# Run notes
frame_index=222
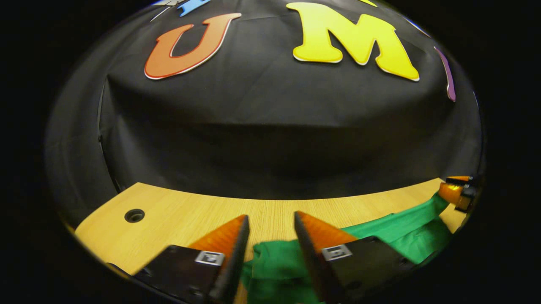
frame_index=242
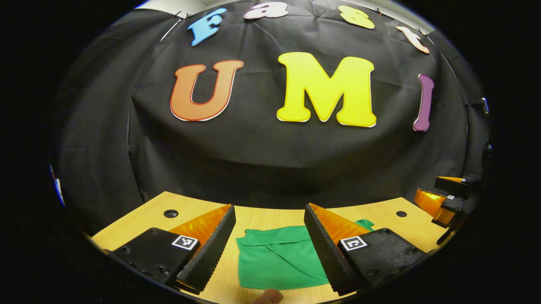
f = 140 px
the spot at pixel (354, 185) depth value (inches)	16.9
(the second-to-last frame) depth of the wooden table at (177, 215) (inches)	6.5
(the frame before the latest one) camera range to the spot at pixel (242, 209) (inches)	8.1
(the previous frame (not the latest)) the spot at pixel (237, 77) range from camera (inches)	6.9
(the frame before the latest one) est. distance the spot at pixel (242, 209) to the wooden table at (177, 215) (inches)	4.5
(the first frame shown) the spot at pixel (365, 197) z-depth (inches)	8.7
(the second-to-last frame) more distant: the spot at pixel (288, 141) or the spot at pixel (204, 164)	spot at pixel (204, 164)
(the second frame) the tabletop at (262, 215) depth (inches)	16.5
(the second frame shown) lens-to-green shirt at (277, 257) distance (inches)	9.0
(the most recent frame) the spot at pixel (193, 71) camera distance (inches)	14.7
